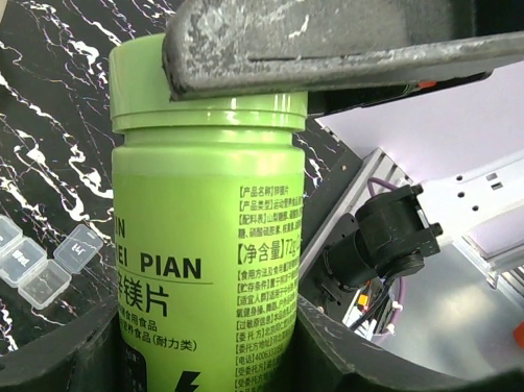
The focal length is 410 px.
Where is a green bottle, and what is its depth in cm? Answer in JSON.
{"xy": [209, 170], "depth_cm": 8.3}
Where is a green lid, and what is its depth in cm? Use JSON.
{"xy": [142, 103], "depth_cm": 8.5}
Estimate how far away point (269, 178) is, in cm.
8.8
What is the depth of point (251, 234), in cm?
8.9
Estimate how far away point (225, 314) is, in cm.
9.1
